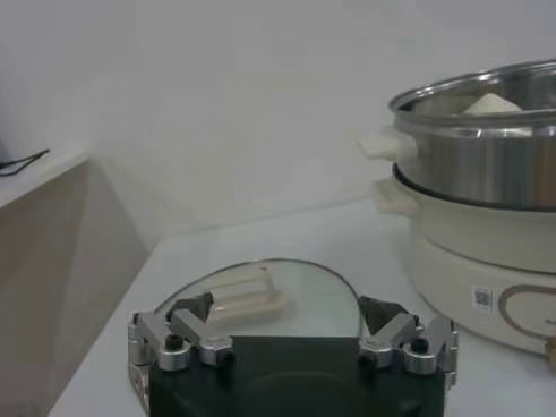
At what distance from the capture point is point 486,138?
0.278 metres

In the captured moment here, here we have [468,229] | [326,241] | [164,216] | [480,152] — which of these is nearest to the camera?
[480,152]

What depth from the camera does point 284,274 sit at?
0.534m

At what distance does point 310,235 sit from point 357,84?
27.1 centimetres

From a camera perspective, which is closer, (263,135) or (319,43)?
(319,43)

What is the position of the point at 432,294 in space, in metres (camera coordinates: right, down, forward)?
(0.164, 0.091, 0.398)

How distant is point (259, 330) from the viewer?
1.449ft

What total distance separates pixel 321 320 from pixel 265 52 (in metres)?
0.442

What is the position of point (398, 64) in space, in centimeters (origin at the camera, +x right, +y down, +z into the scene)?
(20.3, -24.4, 63.1)

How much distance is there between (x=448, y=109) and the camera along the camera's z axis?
0.461 meters

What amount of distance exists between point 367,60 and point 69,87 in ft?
1.716

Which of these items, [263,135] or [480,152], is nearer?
[480,152]

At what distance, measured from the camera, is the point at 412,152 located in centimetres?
34.4

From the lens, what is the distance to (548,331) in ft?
1.001

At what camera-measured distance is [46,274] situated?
79.0cm

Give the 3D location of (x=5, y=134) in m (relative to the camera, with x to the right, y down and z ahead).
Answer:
(-0.511, -0.139, 0.683)

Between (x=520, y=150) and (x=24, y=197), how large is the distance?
2.678 feet

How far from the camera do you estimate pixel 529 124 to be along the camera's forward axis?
256 millimetres

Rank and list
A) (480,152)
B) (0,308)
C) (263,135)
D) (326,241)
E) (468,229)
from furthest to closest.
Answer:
(0,308)
(263,135)
(326,241)
(468,229)
(480,152)

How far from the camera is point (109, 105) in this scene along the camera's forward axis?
2.175ft

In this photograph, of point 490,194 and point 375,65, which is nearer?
point 490,194

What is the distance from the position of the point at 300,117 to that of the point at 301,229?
0.199 metres

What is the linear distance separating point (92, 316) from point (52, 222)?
0.234 meters
